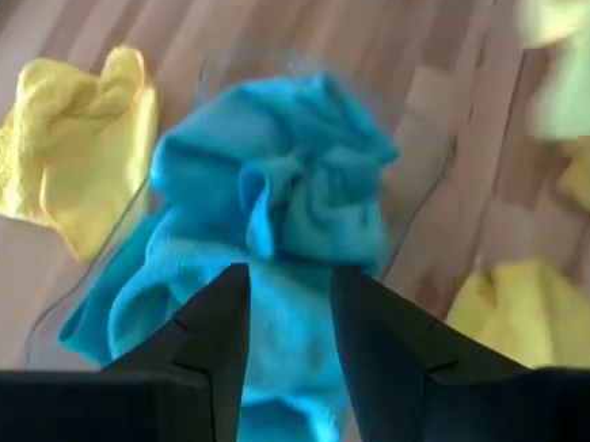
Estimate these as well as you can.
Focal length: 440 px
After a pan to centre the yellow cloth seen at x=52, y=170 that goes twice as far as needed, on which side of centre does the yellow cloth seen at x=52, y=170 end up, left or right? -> right
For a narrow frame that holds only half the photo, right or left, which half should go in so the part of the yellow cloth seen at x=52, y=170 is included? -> left
